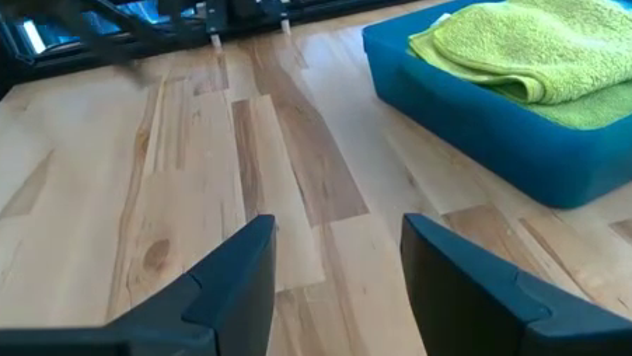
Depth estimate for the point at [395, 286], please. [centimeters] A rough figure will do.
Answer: 27
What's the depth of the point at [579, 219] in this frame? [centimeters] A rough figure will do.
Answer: 29
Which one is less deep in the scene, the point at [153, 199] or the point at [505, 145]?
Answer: point at [505, 145]
